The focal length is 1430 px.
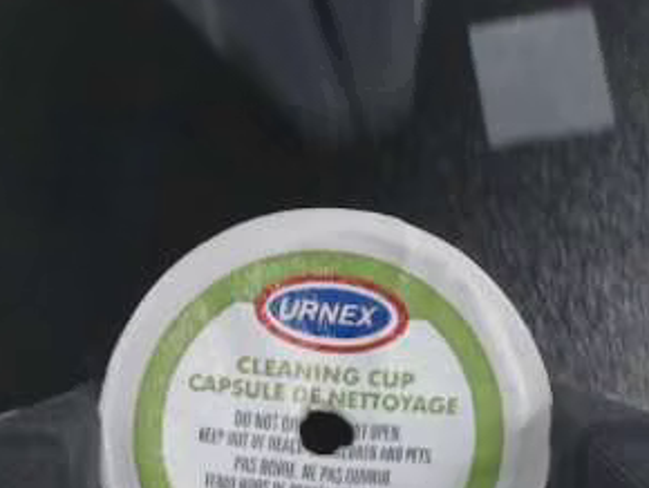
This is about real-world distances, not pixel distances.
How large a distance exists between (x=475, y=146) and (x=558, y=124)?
1.2cm

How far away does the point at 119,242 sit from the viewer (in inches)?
7.83

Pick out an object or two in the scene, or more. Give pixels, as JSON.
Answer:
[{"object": "capsule", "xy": [325, 435]}]

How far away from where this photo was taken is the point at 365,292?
124 millimetres

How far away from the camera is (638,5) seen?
20.4cm

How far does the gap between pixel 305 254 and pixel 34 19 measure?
0.095 meters

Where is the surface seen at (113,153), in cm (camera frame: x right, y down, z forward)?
(-2.9, -1.3, 20.1)

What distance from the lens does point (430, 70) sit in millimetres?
202

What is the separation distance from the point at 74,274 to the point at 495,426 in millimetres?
92

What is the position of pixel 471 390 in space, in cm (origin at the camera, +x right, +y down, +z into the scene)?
(1.3, 1.3, 12.1)

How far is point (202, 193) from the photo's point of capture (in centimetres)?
20.0

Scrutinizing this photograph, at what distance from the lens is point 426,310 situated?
4.84 inches

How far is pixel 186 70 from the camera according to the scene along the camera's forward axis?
0.203 meters

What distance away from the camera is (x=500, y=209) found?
19.9 cm

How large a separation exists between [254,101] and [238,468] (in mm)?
89
